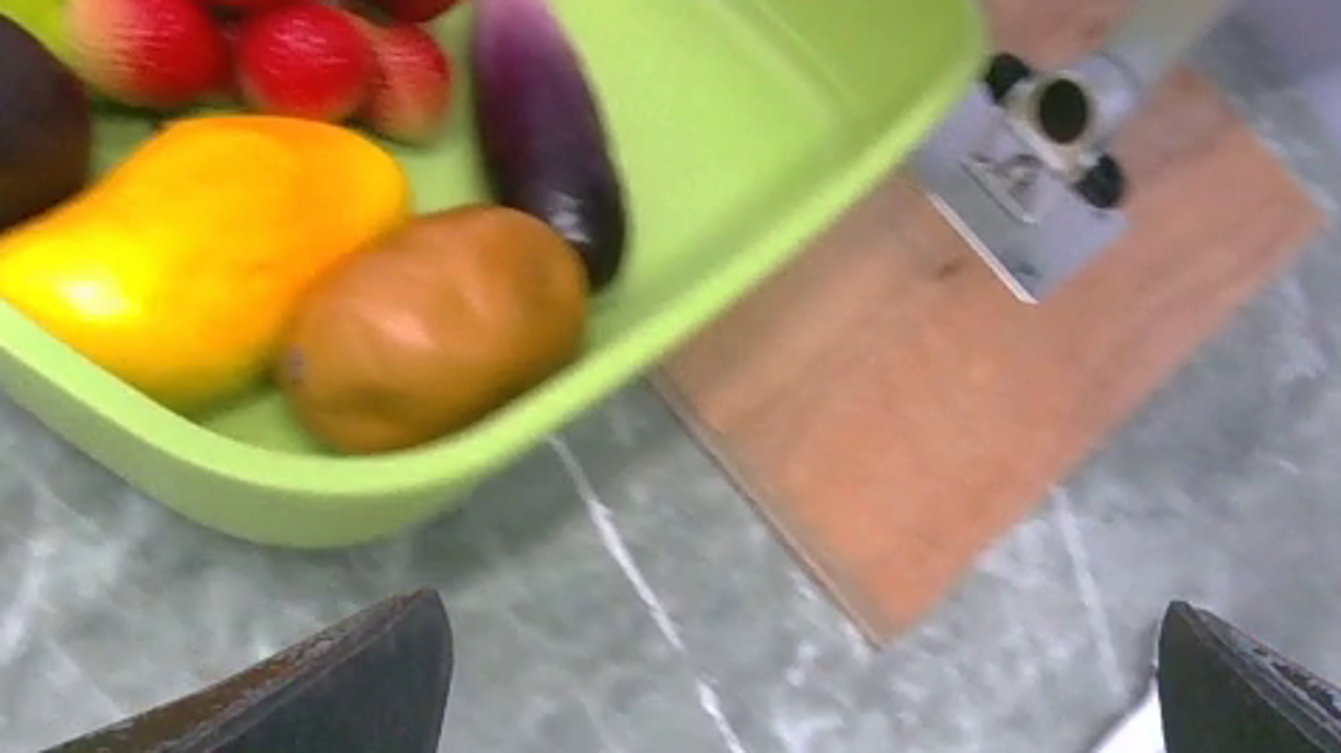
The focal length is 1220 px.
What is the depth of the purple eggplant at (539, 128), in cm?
38.7
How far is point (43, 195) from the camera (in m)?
0.293
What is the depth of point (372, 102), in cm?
37.0
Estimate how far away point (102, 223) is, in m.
0.290
